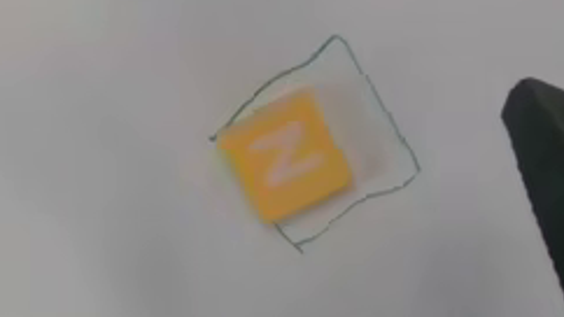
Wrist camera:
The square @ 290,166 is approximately 1.2 inches in width.
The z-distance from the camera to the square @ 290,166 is 8.9 inches.
